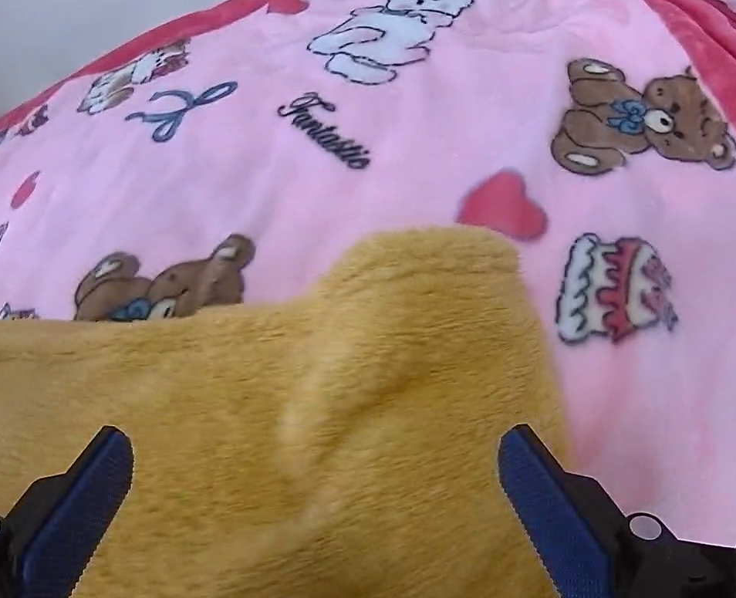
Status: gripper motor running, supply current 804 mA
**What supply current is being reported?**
804 mA

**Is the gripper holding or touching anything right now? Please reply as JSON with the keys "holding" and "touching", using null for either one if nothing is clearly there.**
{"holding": null, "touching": null}

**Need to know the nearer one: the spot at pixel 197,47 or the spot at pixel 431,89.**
The spot at pixel 431,89.

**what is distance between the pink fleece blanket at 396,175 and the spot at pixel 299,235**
About 10.5 cm.

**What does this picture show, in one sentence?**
An open gripper with blue pads is positioned over a fuzzy mustard-yellow cloth lying on a pink blanket printed with cartoon designs.

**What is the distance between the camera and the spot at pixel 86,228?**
About 50.8 cm.

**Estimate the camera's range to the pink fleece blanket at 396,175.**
About 42.4 cm.

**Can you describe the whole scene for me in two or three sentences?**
A pink blanket with a red border and prints of brown bears, a white animal, hearts, a cake and the word "Fantastic" fills most of the background. A fuzzy mustard-yellow cloth lies over its lower part, with a raised fold near the middle. Two blue-padded gripper jaws reach in from the bottom corners, and a bit of pale wall shows at the top left.

